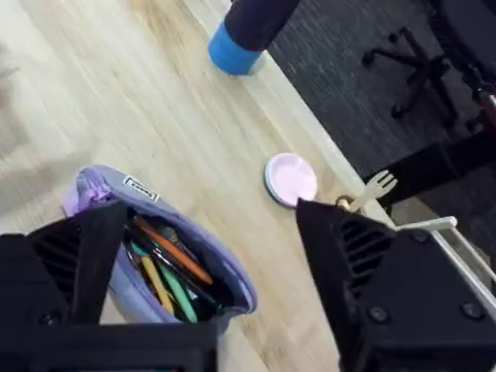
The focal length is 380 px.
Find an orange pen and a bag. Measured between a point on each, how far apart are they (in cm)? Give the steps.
Orange pen: pixel (167, 246), depth ≈ 39.4 cm
Bag: pixel (105, 187), depth ≈ 33.5 cm
Gap across the image ≈ 7.9 cm
Depth gap = 39.4 - 33.5 = 5.9 cm
Distance = √(gap across the image² + depth gap²) = √(7.9² + 5.9²) = 9.9 cm
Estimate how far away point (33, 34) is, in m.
0.466
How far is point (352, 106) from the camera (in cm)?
201.8
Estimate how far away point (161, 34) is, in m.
0.547
